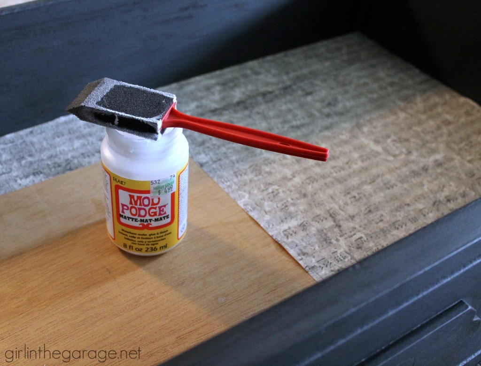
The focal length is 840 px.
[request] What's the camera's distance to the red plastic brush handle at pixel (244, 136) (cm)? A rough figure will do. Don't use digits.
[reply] sixty centimetres
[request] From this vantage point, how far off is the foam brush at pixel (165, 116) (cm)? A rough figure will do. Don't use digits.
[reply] fifty-nine centimetres
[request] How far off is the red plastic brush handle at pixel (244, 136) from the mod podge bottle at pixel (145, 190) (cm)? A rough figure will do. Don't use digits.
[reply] eight centimetres
